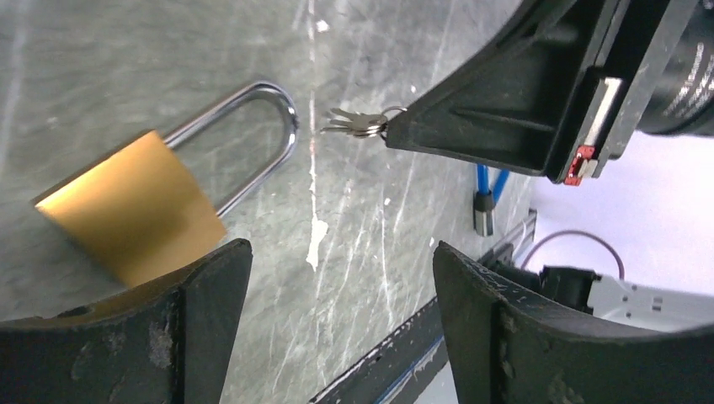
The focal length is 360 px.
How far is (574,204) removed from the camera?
724 mm

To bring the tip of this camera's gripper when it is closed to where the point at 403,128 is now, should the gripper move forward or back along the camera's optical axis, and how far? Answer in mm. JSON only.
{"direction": "forward", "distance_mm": 38}

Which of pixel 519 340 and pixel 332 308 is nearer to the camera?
pixel 519 340

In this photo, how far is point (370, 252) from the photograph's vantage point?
29.4 cm

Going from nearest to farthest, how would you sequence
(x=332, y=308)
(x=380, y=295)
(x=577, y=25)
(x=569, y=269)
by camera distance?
(x=577, y=25) < (x=332, y=308) < (x=380, y=295) < (x=569, y=269)

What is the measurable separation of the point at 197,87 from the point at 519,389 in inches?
6.39

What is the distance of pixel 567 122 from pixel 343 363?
0.771ft

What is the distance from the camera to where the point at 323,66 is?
217 mm

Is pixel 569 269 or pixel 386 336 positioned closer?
pixel 386 336

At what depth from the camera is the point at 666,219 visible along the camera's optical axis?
63.6 cm

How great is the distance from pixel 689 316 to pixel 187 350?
1.578 ft

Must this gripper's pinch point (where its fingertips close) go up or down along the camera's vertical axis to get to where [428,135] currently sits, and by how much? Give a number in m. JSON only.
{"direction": "up", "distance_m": 0.053}

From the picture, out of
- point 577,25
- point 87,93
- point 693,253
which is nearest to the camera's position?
point 87,93

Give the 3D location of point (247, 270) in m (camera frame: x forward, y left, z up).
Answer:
(0.145, 0.043, -0.026)

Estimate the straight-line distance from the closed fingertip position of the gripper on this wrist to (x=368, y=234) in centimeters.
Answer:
14.0

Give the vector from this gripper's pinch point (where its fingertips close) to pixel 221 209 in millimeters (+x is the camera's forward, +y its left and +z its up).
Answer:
(30, 60, 15)

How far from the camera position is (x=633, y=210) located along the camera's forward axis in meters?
0.664

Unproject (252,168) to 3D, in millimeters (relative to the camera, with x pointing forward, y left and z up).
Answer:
(191, 55, 19)

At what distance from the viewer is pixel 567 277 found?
0.472m

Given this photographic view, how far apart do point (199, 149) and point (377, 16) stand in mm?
158

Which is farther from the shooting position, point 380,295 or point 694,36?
point 380,295

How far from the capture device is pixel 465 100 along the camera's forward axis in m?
0.176

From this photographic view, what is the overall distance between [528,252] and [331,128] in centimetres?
67.8

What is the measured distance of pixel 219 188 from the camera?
0.584 ft

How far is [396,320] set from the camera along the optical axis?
353mm

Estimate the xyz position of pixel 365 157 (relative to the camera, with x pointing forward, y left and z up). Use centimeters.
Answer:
(26.7, -0.7, 3.4)

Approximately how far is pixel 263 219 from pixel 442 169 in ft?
0.732
